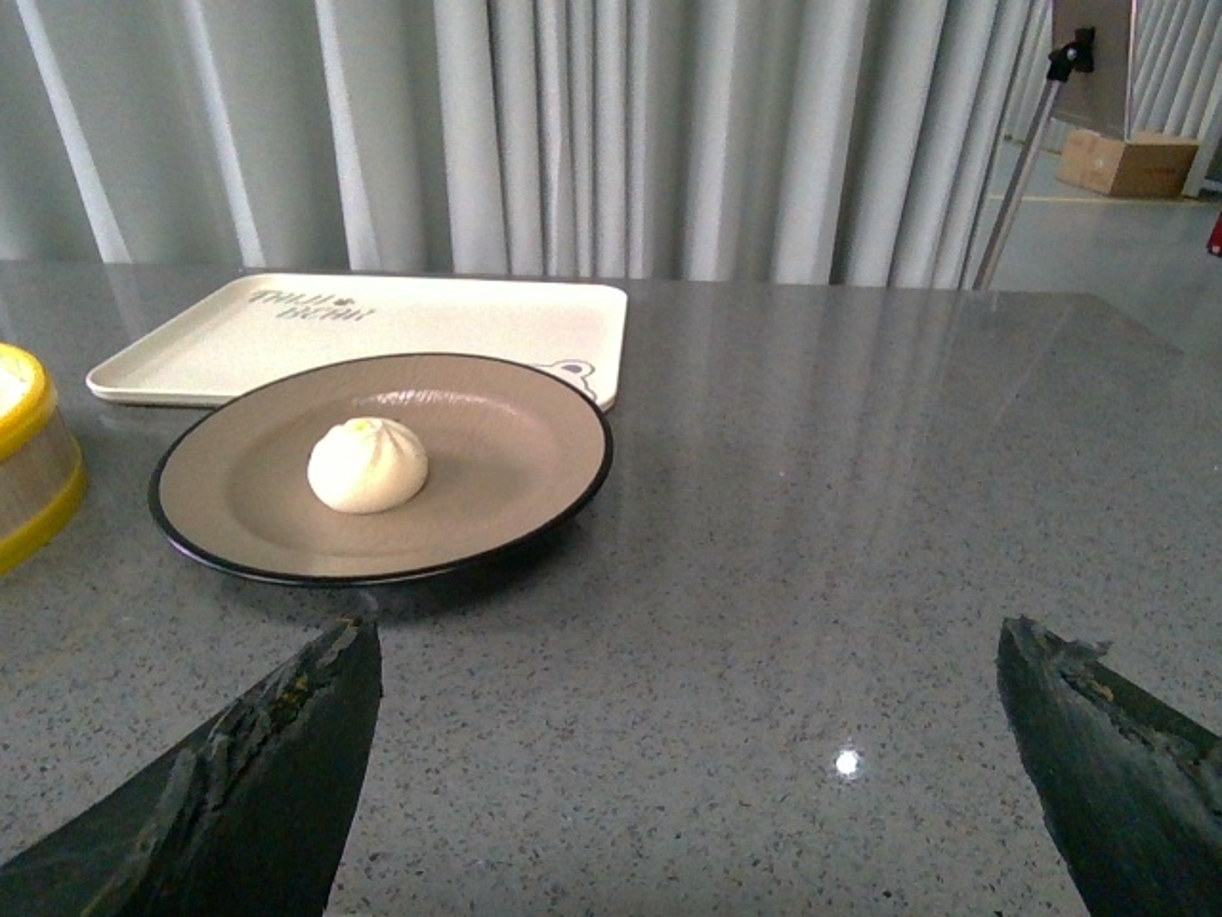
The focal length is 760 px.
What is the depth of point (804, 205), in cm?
77.4
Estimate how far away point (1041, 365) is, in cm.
62.1
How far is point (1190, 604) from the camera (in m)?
0.364
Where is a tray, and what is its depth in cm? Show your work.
Pixel: (264, 329)
Edge pixels: (140, 339), (621, 341)
Apparent span = sqrt((621 - 140)**2 + (341 - 339)**2) = 481 px
True span ~ 38.4 cm
Distance from the camera = focal length * true span / apparent span = 760 * 38.4 / 481 = 60.7 cm
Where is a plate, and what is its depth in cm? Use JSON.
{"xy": [516, 440], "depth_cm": 43.4}
